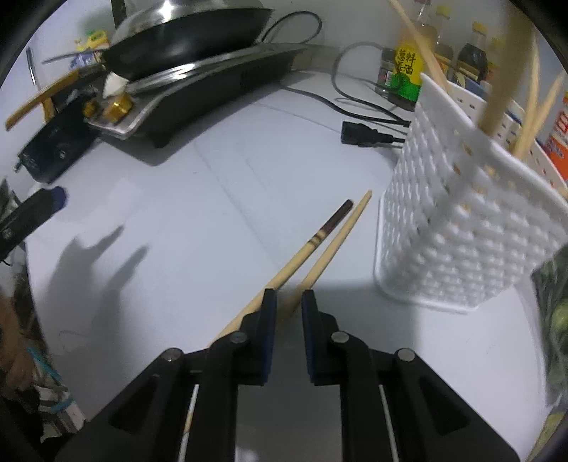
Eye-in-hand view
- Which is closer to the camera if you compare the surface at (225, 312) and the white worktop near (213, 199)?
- The surface at (225, 312).
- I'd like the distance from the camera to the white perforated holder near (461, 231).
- 6.9 centimetres from the camera.
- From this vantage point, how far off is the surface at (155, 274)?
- It's about 14.3 centimetres away.
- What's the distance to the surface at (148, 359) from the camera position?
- That's 10.9 centimetres.
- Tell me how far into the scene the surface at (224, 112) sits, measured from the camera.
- Looks like 28.5 centimetres.
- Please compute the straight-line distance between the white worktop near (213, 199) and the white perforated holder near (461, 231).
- Approximately 18.1 centimetres.
